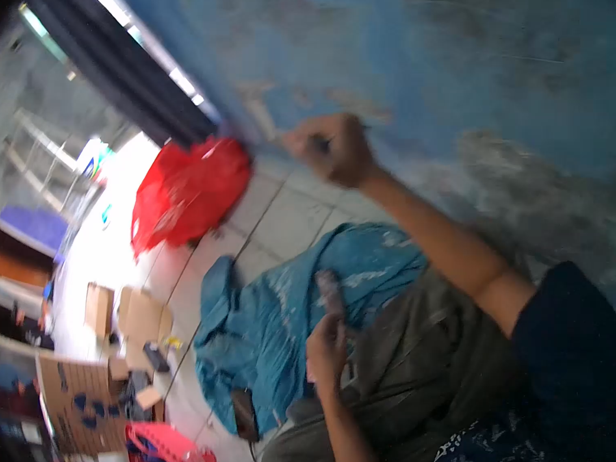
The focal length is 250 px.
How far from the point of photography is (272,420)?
1.682 ft

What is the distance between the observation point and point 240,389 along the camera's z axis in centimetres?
56.5

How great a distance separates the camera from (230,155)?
2.666 ft

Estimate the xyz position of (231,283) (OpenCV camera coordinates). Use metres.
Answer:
(-0.222, 0.151, 0.695)

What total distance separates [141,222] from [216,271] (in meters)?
0.48

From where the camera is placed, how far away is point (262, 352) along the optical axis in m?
0.58

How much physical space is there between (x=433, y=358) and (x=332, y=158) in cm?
32.9

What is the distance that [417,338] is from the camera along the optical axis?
342mm

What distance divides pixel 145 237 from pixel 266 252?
57.1 cm

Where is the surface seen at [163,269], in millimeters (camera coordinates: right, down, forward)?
(-584, 154, 879)

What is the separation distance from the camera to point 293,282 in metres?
0.61

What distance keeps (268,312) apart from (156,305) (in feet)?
1.85

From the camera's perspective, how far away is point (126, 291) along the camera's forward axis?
918mm

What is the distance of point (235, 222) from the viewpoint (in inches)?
31.84

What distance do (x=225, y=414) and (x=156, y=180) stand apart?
88.5cm

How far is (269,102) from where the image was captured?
53.6 centimetres

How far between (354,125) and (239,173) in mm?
645

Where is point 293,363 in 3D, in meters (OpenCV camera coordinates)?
(-0.040, 0.310, 0.532)
